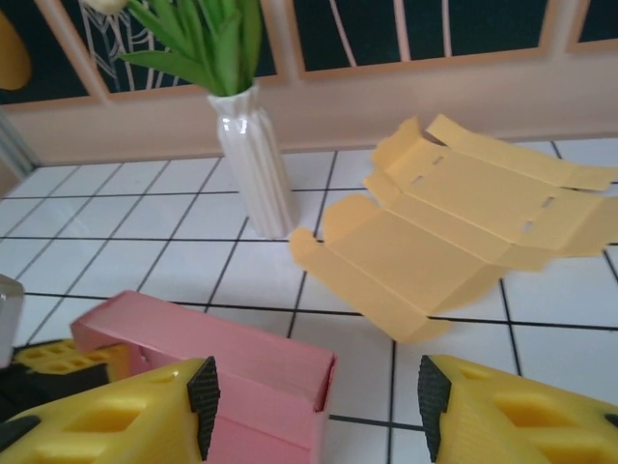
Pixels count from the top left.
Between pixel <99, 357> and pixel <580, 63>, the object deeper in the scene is pixel <580, 63>.
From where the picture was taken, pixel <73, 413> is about 6.4 cm away.
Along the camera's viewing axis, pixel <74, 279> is 48.7 cm out.
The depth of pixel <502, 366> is 31.1 cm.
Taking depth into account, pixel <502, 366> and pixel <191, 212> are 42.8 cm apart.
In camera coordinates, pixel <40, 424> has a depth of 6.1 cm.
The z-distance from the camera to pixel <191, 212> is 54.8 cm.
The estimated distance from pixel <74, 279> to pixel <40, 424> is 49.8 cm.
